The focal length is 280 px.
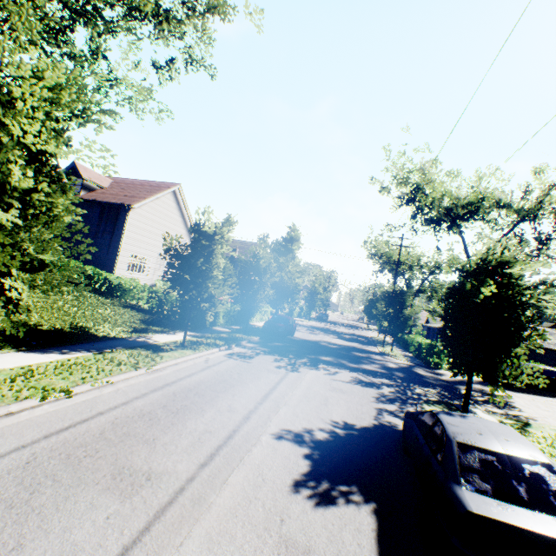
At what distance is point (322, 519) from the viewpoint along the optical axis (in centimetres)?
431

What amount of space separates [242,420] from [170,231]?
2725cm

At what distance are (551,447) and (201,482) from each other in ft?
38.6

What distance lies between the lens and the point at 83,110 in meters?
5.30

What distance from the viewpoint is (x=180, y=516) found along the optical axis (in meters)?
3.84

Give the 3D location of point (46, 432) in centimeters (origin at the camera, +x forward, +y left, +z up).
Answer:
(505, 420, -280)

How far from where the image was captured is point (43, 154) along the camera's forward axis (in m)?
5.45

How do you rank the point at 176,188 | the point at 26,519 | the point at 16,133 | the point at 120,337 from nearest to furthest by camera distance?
the point at 26,519, the point at 16,133, the point at 120,337, the point at 176,188

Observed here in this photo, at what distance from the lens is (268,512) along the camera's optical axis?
4.23 m

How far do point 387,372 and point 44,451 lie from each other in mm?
16304

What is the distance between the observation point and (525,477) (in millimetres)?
3926

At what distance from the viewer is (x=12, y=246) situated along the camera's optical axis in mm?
5086

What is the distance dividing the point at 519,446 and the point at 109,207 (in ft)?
98.6

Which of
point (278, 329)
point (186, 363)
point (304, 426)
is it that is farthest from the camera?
point (278, 329)

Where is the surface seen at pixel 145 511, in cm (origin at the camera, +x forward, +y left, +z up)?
(381, 182, -320)

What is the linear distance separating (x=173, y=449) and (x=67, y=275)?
422 centimetres

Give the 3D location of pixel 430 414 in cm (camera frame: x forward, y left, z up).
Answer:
(589, -323, -290)

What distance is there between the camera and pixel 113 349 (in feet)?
32.8

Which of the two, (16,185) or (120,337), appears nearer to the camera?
(16,185)

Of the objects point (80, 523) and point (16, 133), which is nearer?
point (80, 523)

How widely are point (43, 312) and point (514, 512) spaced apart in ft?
53.1

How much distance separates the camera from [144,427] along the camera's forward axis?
19.0 ft

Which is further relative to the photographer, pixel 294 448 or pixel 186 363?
pixel 186 363
